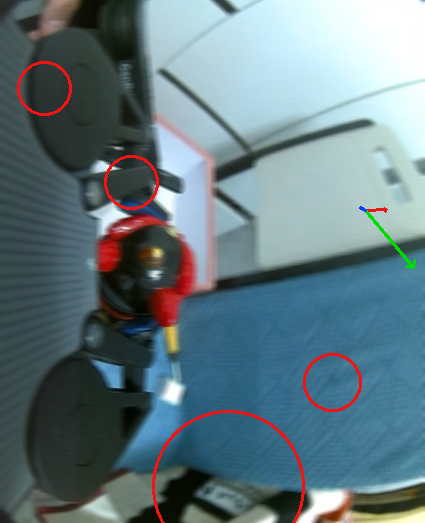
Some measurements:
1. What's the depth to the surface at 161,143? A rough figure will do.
Judging by eye, the surface at 161,143 is 449 mm from the camera.
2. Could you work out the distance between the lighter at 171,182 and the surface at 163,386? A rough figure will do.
The Euclidean distance from the lighter at 171,182 to the surface at 163,386 measures 341 mm.
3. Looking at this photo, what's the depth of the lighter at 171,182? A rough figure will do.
Seen from the camera, the lighter at 171,182 lies at a depth of 204 mm.
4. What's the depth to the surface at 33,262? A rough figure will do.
From the lens, the surface at 33,262 is about 38 mm away.
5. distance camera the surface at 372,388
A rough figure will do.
In camera coordinates, the surface at 372,388 has a depth of 246 mm.
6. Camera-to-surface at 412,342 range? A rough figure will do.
The distance between the lens and the surface at 412,342 is 234 mm.
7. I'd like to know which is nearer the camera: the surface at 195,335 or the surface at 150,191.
Comparing how far the surface at 195,335 and the surface at 150,191 are from the camera, the nearer is the surface at 150,191.
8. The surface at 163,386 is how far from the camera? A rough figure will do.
The z-distance from the camera to the surface at 163,386 is 380 mm.
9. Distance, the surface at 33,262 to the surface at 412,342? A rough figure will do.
Measured in 3D, the distance from the surface at 33,262 to the surface at 412,342 is 366 mm.
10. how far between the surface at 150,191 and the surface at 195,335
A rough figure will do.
Between the surface at 150,191 and the surface at 195,335, the distance is 365 mm.
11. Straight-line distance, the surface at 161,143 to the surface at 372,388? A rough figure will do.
The 3D distance between the surface at 161,143 and the surface at 372,388 comes to 570 mm.
